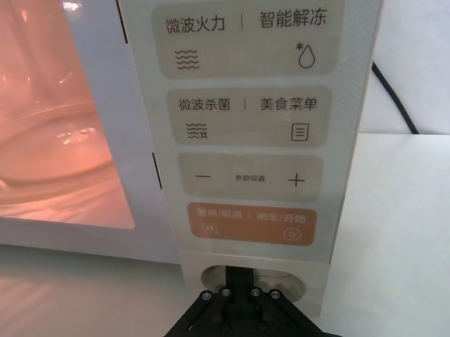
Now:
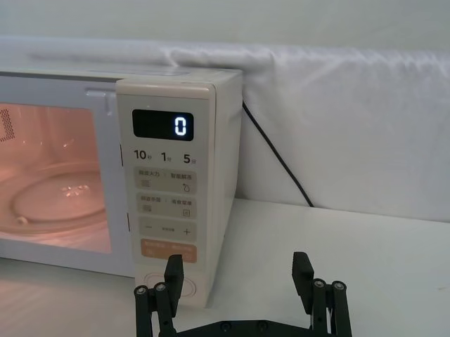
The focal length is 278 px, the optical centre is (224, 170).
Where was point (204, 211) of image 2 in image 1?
[351, 123]
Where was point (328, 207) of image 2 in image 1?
[442, 132]
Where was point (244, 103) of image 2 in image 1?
out of view
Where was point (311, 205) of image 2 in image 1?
[414, 131]
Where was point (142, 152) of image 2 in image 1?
out of view
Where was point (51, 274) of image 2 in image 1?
[53, 262]
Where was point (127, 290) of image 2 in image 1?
[171, 283]
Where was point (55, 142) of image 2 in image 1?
[47, 78]
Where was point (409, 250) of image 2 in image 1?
out of view
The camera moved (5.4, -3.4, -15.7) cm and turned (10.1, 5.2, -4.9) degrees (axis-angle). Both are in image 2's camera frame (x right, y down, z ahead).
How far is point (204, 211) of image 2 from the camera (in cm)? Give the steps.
Match in image 1: (351, 123)
Lens distortion: small
Corrected for the turn = (351, 123) rotated by (-10.1, -5.2, 4.9) degrees = (322, 183)
Parallax in x = 322 - 204 = 118 px
Pixels from centre = 322 - 224 = 98 px
Depth = (focal length · move right - pixels from centre · move ahead) / parallax = (278 · 5.4 - 98 · (-15.7)) / 118 = (1501.2 - (-1538.6)) / 118 = 3039.8 / 118 = 25.8 cm
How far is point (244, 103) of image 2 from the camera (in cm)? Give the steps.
Match in image 1: out of view, so can't triangulate
Depth ≈ 49.9 cm
